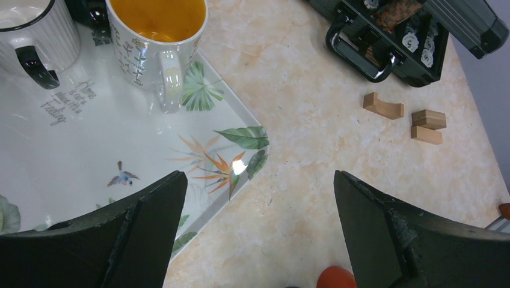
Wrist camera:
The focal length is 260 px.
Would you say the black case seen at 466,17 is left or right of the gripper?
Right
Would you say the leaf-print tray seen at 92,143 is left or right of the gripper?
Left
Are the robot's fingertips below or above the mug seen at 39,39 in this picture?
Below
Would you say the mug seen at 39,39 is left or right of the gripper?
Left
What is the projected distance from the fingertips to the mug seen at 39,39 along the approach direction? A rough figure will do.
14cm
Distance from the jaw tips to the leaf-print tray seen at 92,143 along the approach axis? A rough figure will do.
11cm
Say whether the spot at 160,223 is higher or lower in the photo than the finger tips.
Lower
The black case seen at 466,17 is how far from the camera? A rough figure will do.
38cm
